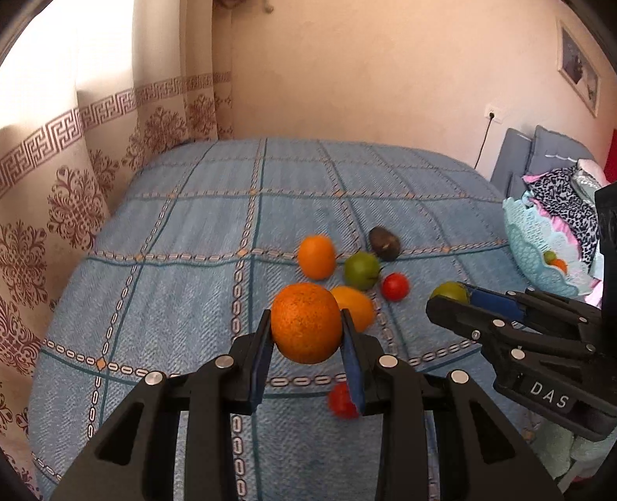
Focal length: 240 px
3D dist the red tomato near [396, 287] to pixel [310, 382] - 11cm.
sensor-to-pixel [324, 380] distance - 16cm.
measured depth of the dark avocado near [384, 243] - 25cm.
